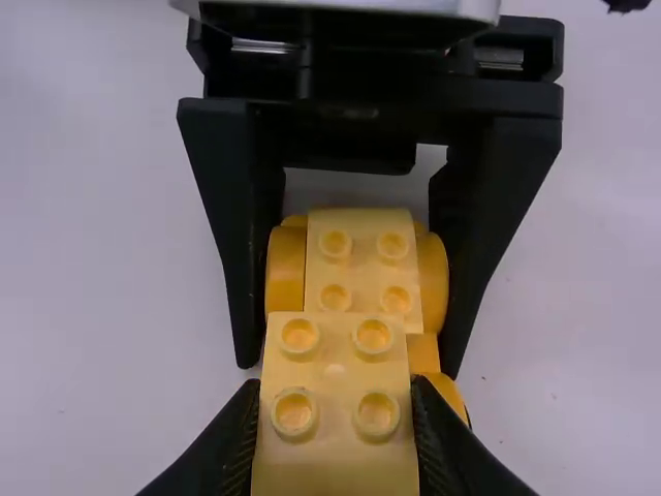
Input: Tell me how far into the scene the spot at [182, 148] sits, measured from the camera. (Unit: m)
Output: 0.182 m.
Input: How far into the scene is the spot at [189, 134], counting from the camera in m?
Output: 0.100 m.
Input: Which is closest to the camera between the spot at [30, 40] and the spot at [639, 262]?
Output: The spot at [639, 262].
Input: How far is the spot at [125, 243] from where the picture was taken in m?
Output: 0.156 m.
